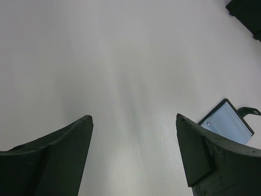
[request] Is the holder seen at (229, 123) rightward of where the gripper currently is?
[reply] Yes
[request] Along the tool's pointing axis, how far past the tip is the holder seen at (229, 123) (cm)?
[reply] Approx. 10.9 centimeters.
